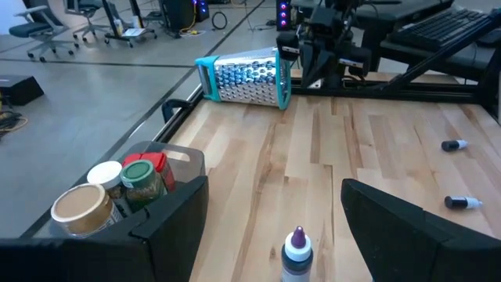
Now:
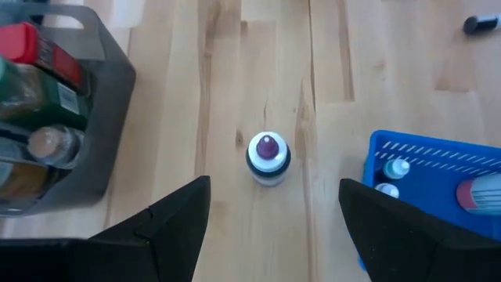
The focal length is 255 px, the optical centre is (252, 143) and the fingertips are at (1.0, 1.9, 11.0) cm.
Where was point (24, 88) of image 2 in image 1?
[152, 184]
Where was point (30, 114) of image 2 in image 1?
[146, 200]
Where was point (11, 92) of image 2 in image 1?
[145, 184]
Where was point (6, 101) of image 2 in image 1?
[140, 189]
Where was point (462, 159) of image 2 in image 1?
out of view
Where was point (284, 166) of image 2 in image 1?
[308, 260]
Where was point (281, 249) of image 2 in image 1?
out of view
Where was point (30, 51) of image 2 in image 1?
[160, 166]
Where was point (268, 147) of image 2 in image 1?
[299, 235]
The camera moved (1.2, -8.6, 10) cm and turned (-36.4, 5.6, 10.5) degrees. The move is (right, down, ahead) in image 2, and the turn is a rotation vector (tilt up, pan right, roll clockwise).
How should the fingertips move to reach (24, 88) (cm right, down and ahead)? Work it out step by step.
Same point in image 1: (152, 184)
Lens distortion: small
Corrected for the turn = (152, 184) rotated by (36.4, -5.6, -10.5) degrees = (105, 35)
Shift in x = 105 − 24 = 81 px
Pixels from centre = 105 − 252 = -147 px
Depth = (focal length × move right − pixels from centre × move ahead) / shift = (255 × 1.2 − (-147) × 10) / 81 = (306 − (-1470)) / 81 = 1776 / 81 = 21.9 cm
Right of the camera ≈ -19.9 cm
Down from the camera ≈ -4.8 cm
From the fingertips = (right, down, depth) − fingertips = (-19.9, -4.8, 21.9) − (1.0, 1.9, 11.0) = (-20.9, -6.7, 10.9) cm
Is that point where the fingertips would close? no
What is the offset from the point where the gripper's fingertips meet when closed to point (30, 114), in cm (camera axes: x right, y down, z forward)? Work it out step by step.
Same point in image 1: (146, 200)
Lens distortion: small
Corrected for the turn = (146, 200) rotated by (36.4, -5.6, -10.5) degrees = (107, 54)
Shift in x = 107 − 30 = 77 px
Pixels from centre = 107 − 252 = -145 px
Depth = (focal length × move right − pixels from centre × move ahead) / shift = (255 × 1.2 − (-145) × 10) / 77 = (306 − (-1450)) / 77 = 1756 / 77 = 22.8 cm
Right of the camera ≈ -20.2 cm
Down from the camera ≈ -2.6 cm
From the fingertips = (right, down, depth) − fingertips = (-20.2, -2.6, 22.8) − (1.0, 1.9, 11.0) = (-21.2, -4.5, 11.8) cm
Is that point where the fingertips would close? no
